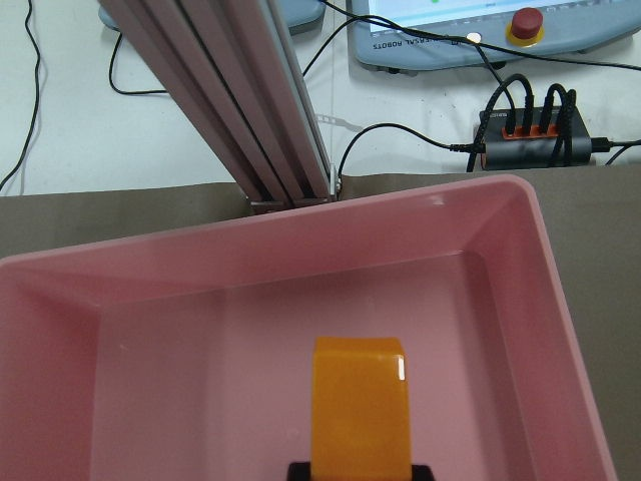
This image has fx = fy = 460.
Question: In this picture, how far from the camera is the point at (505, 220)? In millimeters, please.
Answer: 274

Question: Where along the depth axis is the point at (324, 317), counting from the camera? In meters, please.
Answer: 0.340

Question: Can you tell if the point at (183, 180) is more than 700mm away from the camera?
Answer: No.

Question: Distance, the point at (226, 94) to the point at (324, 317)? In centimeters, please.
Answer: 17.7

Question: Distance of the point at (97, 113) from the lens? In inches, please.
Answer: 23.1

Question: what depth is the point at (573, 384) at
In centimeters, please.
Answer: 21.6

